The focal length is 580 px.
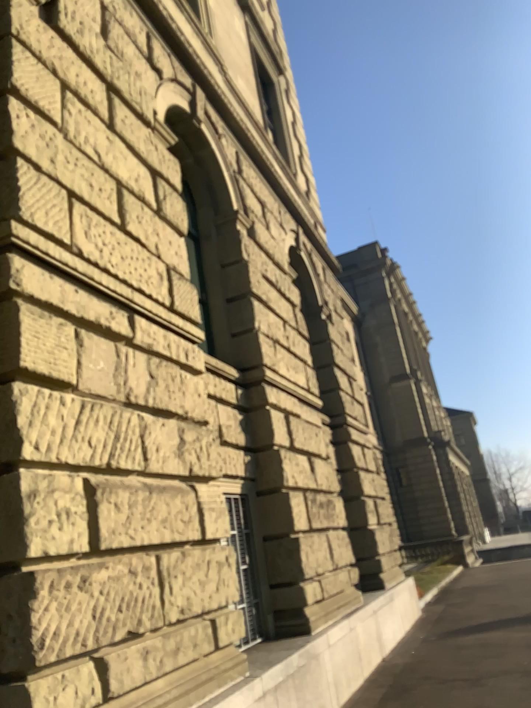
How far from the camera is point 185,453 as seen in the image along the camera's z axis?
476 cm

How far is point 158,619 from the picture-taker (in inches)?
148

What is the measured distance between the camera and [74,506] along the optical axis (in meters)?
3.37

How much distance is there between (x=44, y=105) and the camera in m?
4.31

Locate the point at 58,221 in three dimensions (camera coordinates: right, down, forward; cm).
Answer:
(-142, -86, 398)

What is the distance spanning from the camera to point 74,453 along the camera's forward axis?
350 cm

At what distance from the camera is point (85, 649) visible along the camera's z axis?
10.2 ft

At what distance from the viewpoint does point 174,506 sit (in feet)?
14.4

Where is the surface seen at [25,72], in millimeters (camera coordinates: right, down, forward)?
(-1720, -1974, 4168)

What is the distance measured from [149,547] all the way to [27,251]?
6.90 feet

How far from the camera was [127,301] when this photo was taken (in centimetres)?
459

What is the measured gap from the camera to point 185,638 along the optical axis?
13.2 feet

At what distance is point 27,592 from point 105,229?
2708 mm

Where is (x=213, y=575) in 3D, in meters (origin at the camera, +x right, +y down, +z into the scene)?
(-0.41, 1.85, 4.69)

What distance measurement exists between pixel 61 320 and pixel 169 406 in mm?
1311
